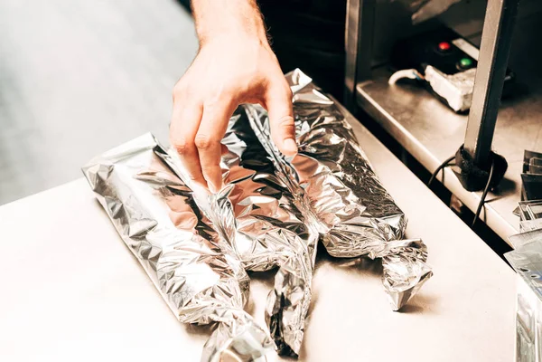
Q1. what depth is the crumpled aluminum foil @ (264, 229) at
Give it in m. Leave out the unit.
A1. 0.657

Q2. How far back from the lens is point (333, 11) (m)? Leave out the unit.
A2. 0.907

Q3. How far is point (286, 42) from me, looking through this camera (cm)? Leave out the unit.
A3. 94.0

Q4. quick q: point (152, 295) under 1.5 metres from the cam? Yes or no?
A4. yes

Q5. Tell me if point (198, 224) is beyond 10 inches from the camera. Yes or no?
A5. yes

